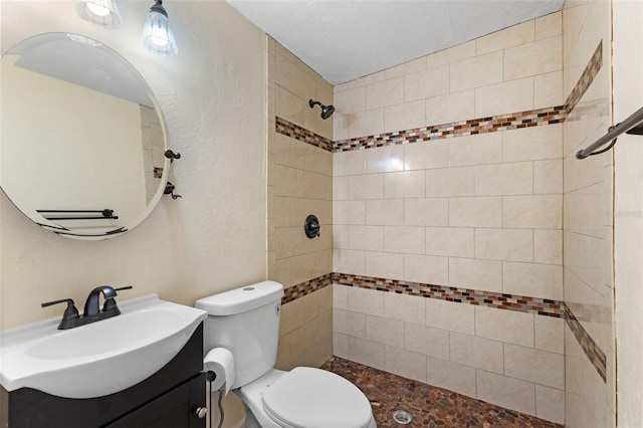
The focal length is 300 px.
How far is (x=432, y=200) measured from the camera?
6.59ft

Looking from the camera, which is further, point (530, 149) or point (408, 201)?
point (408, 201)

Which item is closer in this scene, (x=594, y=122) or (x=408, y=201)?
(x=594, y=122)

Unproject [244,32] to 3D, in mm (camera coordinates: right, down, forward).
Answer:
(-427, -1008, 1645)

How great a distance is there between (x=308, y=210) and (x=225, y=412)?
4.19 feet

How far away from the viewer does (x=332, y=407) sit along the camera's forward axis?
120 cm

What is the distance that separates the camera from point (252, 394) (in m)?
1.30

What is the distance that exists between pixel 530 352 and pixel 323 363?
4.54ft

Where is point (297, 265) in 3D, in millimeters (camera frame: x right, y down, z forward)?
(-162, 355, 2031)

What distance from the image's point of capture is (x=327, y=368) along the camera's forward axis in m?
2.25

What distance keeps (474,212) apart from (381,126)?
0.90 m

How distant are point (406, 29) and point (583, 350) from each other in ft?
6.05

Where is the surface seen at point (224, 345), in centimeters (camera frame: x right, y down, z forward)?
(-42, 57, 129)

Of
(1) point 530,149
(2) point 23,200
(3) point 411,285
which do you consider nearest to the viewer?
(2) point 23,200

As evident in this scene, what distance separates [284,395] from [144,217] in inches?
36.8

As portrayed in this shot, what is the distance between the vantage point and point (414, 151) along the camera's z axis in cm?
208

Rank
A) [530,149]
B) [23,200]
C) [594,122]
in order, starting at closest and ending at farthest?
[23,200] → [594,122] → [530,149]

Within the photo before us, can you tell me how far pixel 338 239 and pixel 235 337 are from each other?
127 centimetres

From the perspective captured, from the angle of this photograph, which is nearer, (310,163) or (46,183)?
(46,183)

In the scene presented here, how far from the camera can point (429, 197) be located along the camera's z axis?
202cm

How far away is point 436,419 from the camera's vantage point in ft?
5.62

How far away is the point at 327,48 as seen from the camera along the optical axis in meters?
1.92

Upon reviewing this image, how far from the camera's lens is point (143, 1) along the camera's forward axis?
3.81 feet
